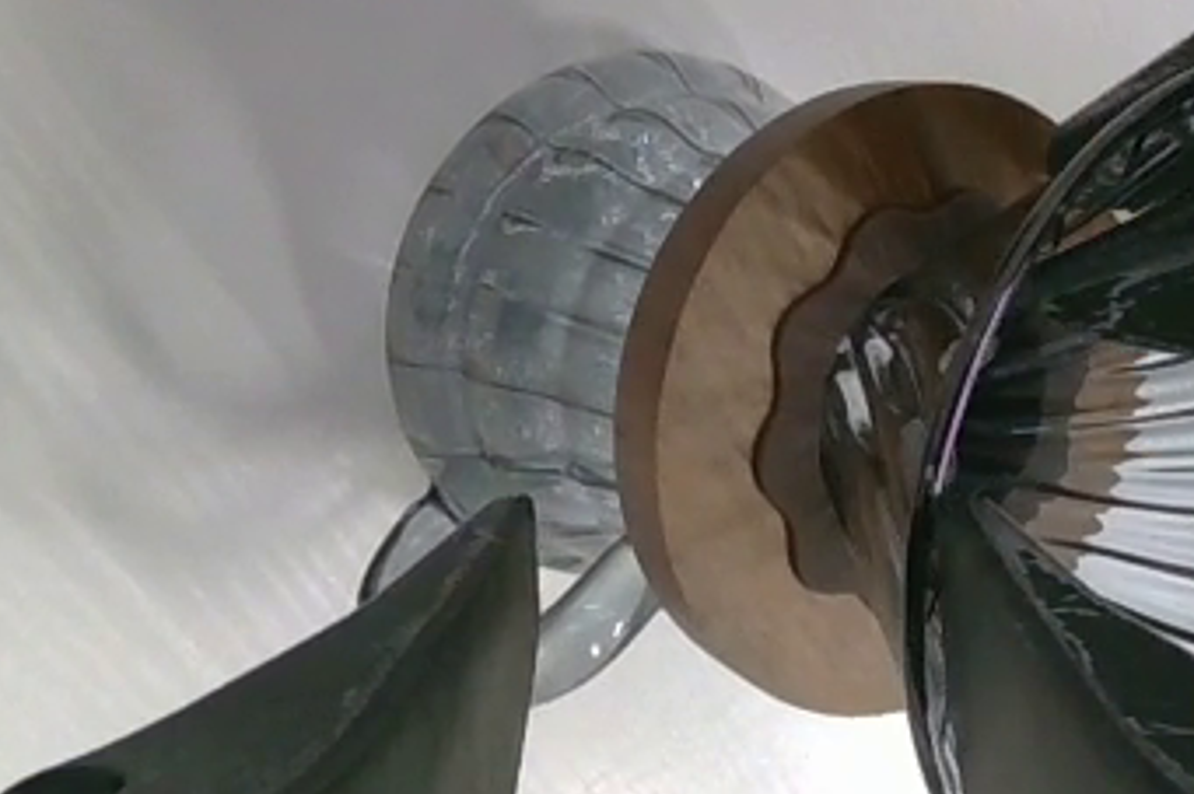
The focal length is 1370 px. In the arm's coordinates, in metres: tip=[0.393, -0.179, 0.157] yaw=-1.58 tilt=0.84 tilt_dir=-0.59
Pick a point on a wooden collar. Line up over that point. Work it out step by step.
Wooden collar: pixel (712, 407)
Spot straight below the gripper: (372, 335)
Offset right in the picture ≈ 0.020 m
Offset up in the picture ≈ 0.002 m
Picture right, in the arm's axes = (cos(yaw), sin(yaw)) = (cos(-1.58), sin(-1.58)) = (-0.009, -1.000)
Picture up, in the arm's axes = (-sin(yaw), cos(yaw)) = (1.000, -0.009)
Move = offset right · picture right + offset up · picture up = 0.020 · (-0.009, -1.000) + 0.002 · (1.000, -0.009) = (0.002, -0.020) m
Target = tip + move = (0.393, -0.179) + (0.002, -0.020) = (0.395, -0.199) m
Length of the move = √(0.002² + (-0.020)²) = 0.02010 m
Lined up already (within 0.02 m)? 0.02010 ≥ 0.02, so no
